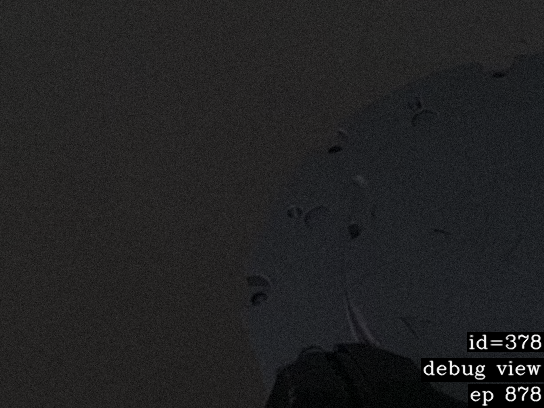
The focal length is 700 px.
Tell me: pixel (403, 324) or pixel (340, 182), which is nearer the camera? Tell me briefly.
Should be pixel (403, 324).
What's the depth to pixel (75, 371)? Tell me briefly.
I'd say 14 centimeters.
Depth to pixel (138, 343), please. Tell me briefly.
It's 14 centimeters away.
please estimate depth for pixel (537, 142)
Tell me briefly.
Pixel (537, 142) sits about 13 centimeters away.
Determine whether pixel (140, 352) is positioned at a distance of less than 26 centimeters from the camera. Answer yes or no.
yes
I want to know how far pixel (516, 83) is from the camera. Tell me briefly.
Close to 14 centimeters.
